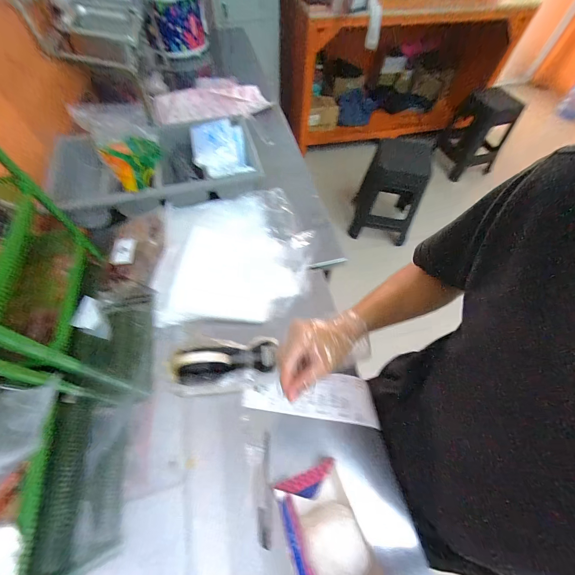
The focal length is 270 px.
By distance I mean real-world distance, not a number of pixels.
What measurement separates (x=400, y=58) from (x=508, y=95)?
89.7 cm

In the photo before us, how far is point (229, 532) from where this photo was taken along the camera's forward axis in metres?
1.056

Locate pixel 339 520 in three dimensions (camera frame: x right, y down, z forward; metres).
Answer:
(0.071, 0.317, 0.370)

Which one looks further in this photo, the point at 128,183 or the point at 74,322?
the point at 128,183

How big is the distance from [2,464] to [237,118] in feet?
2.785

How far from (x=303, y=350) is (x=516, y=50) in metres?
2.711

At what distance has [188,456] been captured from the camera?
1.094m

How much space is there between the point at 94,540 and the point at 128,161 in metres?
0.743

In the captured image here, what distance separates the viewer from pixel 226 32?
5.453ft

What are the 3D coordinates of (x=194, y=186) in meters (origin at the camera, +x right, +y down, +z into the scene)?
(-0.222, -0.242, 0.651)

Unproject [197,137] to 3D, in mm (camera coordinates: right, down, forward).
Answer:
(-222, -372, 673)

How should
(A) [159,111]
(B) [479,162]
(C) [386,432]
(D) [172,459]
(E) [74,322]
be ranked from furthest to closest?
(B) [479,162], (D) [172,459], (A) [159,111], (E) [74,322], (C) [386,432]

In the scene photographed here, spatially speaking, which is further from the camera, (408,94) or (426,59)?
(408,94)

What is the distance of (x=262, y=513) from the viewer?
40.4 cm

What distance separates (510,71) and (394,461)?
2.762m

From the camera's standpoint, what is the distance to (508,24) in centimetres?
172.8

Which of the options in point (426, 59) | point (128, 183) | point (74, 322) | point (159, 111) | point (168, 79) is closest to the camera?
point (74, 322)

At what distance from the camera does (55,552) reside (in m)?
0.416

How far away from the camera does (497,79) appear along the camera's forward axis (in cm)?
188.5

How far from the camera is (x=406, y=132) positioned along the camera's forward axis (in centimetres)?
223.6

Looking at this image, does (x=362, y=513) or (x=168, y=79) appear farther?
(x=168, y=79)

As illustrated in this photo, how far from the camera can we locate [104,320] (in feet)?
1.817

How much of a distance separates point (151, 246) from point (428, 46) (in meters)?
1.861
